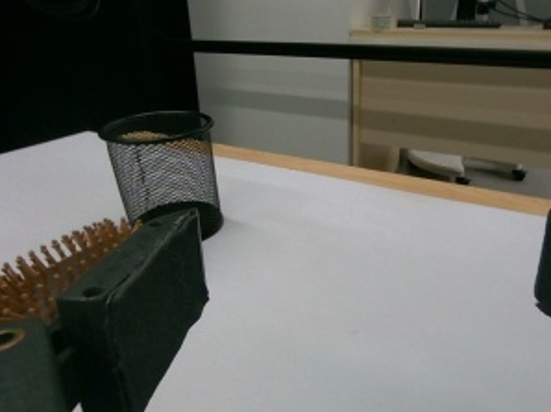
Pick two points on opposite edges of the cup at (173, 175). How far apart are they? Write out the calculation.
Real size ≈ 7.7 cm
Opposite edges: (117, 182), (214, 171)
Size in pixels = √((214 − 117)² + (182 − 171)²) = 98 px
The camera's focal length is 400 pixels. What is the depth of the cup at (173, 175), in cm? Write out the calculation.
Distance from the camera = focal length × real size ÷ size in pixels = 400 × 7.7 ÷ 98 = 31.4 cm
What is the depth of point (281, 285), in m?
0.30
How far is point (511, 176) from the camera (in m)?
2.07
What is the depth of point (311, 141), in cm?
168.2
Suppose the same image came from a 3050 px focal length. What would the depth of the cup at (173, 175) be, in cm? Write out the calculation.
Distance from the camera = focal length × real size ÷ size in pixels = 3050 × 7.7 ÷ 98 = 239.6 cm
